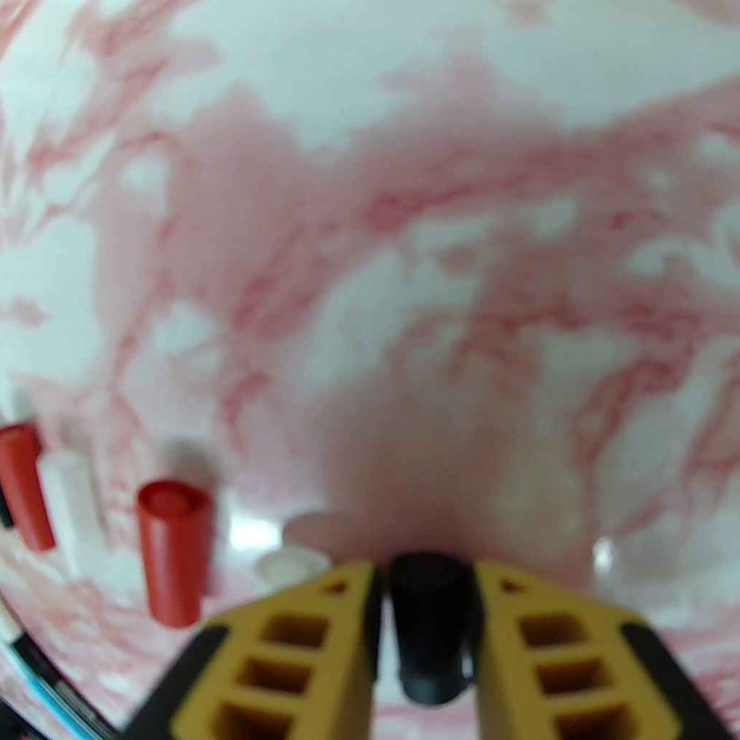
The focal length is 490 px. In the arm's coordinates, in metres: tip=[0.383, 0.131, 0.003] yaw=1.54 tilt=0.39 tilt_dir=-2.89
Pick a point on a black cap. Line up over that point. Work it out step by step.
Black cap: at (429, 584)
Going straight down, the gripper lands at: (436, 587)
Offset right in the image ≈ 0.000 m
Offset up in the image ≈ 0.006 m
Image right, in the arm's axes = (cos(yaw), sin(yaw)) = (cos(1.54), sin(1.54)) = (0.031, 1.000)
Image up, in the arm's axes = (-sin(yaw), cos(yaw)) = (-1.000, 0.031)
Move = offset right × image right + offset up × image up = 0.000 × (0.031, 1.000) + 0.006 × (-1.000, 0.031) = (-0.006, 0.000) m
Goal = tip + move = (0.383, 0.131) + (-0.006, 0.000) = (0.377, 0.131) m
Length of the move = √((-0.006)² + 0.000²) = 0.006 m
Already lined up (within 0.02 m)? 0.006 < 0.02, so yes
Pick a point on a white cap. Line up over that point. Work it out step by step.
White cap: at (63, 471)
Going straight down, the gripper lands at: (436, 587)
Offset right in the image ≈ -0.096 m
Offset up in the image ≈ 0.018 m
Image right, in the arm's axes = (cos(yaw), sin(yaw)) = (cos(1.54), sin(1.54)) = (0.031, 1.000)
Image up, in the arm's axes = (-sin(yaw), cos(yaw)) = (-1.000, 0.031)
Move = offset right × image right + offset up × image up = -0.096 × (0.031, 1.000) + 0.018 × (-1.000, 0.031) = (-0.021, -0.095) m
Goal = tip + move = (0.383, 0.131) + (-0.021, -0.095) = (0.362, 0.036) m
Length of the move = √((-0.021)² + (-0.095)²) = 0.097 m
Already lined up (within 0.02 m)? 0.097 ≥ 0.02, so no
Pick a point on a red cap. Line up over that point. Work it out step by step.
Red cap: at (175, 512)
Going straight down, the gripper lands at: (436, 587)
Offset right in the image ≈ -0.053 m
Offset up in the image ≈ 0.015 m
Image right, in the arm's axes = (cos(yaw), sin(yaw)) = (cos(1.54), sin(1.54)) = (0.031, 1.000)
Image up, in the arm's axes = (-sin(yaw), cos(yaw)) = (-1.000, 0.031)
Move = offset right × image right + offset up × image up = -0.053 × (0.031, 1.000) + 0.015 × (-1.000, 0.031) = (-0.017, -0.053) m
Goal = tip + move = (0.383, 0.131) + (-0.017, -0.053) = (0.366, 0.078) m
Length of the move = √((-0.017)² + (-0.053)²) = 0.056 m
Already lined up (within 0.02 m)? 0.056 ≥ 0.02, so no
